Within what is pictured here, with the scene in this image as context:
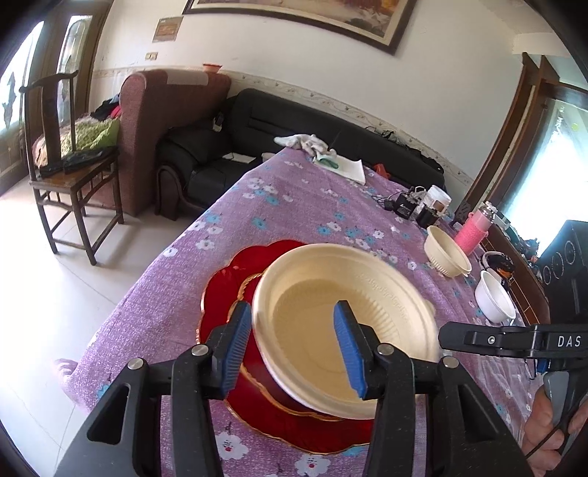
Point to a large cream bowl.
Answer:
[331, 323]

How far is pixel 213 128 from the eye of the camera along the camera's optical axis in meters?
1.360

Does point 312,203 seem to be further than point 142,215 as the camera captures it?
No

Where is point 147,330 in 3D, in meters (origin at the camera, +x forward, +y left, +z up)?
(0.148, 0.118, -0.068)

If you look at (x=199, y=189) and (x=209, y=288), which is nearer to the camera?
(x=209, y=288)

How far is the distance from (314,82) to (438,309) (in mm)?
1780

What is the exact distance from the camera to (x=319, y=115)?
1437 mm

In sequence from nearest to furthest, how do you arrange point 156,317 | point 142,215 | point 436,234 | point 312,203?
point 156,317
point 312,203
point 436,234
point 142,215

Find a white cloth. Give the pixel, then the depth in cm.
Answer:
(342, 163), 71.3 cm

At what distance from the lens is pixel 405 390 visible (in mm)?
53

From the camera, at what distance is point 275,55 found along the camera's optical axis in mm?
1306

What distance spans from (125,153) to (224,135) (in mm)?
677

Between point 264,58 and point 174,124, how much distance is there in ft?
3.087

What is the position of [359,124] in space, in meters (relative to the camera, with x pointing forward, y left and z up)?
(1.565, -0.538, 0.986)

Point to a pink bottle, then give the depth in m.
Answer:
[472,229], 0.521 m

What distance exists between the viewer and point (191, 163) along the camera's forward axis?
110.8cm

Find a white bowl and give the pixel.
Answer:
(494,299)

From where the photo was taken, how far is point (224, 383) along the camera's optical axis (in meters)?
0.063

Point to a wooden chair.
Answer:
(68, 179)

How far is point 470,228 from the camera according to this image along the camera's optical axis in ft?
1.733

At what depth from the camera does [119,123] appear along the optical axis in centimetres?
80.6

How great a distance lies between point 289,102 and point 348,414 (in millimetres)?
1789
